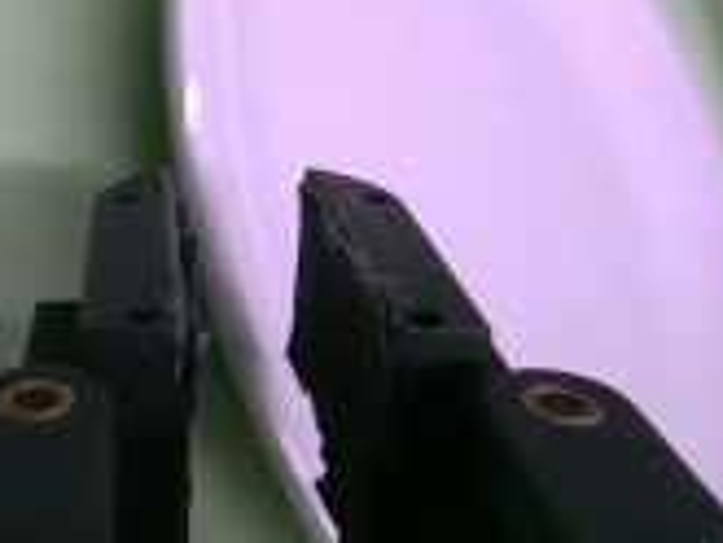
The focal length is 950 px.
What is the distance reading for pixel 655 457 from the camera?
0.227ft

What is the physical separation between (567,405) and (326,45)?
0.383 ft

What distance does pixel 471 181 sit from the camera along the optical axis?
0.682ft

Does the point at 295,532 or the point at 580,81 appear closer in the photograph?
the point at 295,532

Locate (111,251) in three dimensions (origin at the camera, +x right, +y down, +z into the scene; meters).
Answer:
(-0.023, -0.002, 0.084)

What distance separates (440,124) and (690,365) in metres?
0.104

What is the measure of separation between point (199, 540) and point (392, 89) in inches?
3.93

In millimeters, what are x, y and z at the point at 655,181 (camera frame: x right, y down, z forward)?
(76, -25, 275)

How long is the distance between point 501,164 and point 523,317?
0.035m

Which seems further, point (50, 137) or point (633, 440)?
point (50, 137)

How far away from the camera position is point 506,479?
70 mm

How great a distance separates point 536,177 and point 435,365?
0.161 meters

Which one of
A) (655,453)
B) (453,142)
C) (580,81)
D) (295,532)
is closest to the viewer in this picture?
(655,453)

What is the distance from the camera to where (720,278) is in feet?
0.923

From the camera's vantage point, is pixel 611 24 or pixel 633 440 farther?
pixel 611 24

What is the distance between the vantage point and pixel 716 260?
0.927ft

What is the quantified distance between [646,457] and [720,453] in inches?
8.05

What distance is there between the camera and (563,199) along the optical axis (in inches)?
9.43

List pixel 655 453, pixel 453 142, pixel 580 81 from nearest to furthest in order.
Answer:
1. pixel 655 453
2. pixel 453 142
3. pixel 580 81

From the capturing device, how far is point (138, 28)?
14.5cm

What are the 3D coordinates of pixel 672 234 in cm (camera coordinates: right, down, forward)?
(8.0, -1.1, 27.5)

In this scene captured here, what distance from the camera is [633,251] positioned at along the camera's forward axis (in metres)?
0.261

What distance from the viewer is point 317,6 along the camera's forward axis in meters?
0.178
